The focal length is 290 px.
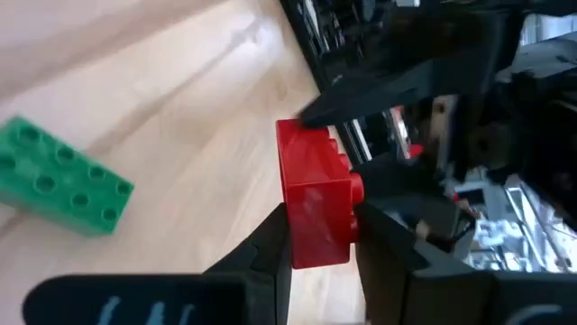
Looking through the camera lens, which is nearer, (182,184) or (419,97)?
(419,97)

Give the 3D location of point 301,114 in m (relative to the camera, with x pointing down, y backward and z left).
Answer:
(-0.022, -0.130, -0.006)

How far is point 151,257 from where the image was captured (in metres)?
0.190

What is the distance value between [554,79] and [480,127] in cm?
3.6

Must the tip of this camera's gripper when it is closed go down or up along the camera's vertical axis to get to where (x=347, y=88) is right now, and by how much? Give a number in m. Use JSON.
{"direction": "up", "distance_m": 0.053}

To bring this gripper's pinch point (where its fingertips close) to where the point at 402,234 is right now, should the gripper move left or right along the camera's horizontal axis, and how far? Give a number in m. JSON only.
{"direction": "right", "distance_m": 0.020}

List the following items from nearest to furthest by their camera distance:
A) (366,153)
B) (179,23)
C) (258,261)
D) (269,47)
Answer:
(258,261) → (179,23) → (269,47) → (366,153)

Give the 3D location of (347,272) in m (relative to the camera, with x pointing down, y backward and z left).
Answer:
(0.183, -0.496, -0.101)

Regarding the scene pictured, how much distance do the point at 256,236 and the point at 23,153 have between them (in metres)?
0.122

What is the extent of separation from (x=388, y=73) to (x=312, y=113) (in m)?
0.041

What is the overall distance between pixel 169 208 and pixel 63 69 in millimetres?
107

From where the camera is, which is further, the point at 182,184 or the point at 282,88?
the point at 282,88

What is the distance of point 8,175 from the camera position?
0.399 ft

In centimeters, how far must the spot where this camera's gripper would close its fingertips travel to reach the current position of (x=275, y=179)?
24.5

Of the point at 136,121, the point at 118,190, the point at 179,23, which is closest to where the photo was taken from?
the point at 118,190

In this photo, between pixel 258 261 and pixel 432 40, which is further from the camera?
pixel 432 40

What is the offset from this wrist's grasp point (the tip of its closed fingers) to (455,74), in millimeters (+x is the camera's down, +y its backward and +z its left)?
(-56, -11, -59)

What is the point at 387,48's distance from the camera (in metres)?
0.147

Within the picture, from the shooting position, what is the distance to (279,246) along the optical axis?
0.071 metres

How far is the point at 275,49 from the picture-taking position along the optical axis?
0.433 meters

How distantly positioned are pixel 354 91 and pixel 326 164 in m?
0.048

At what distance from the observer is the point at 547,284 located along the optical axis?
0.034 m

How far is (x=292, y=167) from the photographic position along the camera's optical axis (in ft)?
0.313

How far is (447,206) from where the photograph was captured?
0.157 m

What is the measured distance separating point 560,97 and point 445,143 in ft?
0.174

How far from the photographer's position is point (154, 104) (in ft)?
0.717

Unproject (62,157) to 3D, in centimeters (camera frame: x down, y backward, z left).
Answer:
(-0.3, -14.0, 10.9)
